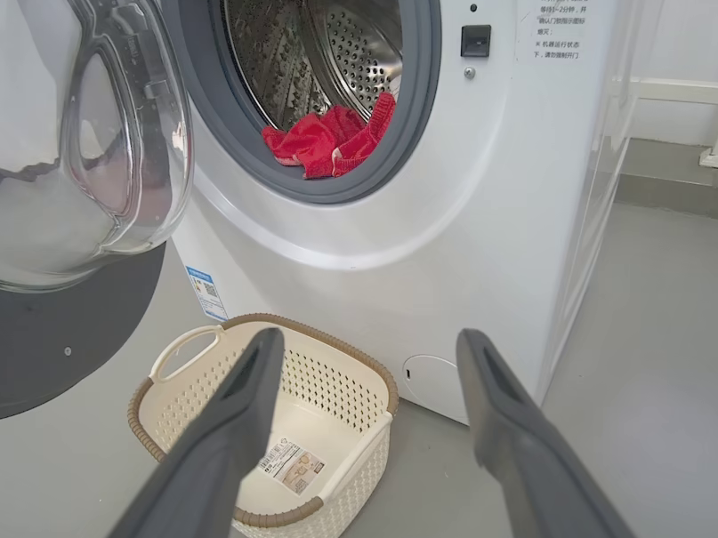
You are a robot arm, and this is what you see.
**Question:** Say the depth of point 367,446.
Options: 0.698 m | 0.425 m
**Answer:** 0.425 m

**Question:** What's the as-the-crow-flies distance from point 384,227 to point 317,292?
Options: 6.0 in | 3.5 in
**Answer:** 6.0 in

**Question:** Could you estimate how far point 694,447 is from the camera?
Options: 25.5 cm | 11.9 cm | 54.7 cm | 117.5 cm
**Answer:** 54.7 cm

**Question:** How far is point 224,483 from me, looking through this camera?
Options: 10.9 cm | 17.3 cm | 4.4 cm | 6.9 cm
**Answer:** 6.9 cm

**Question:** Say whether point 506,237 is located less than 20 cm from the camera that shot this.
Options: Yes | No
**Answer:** No

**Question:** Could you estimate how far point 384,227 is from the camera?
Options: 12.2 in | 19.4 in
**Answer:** 19.4 in

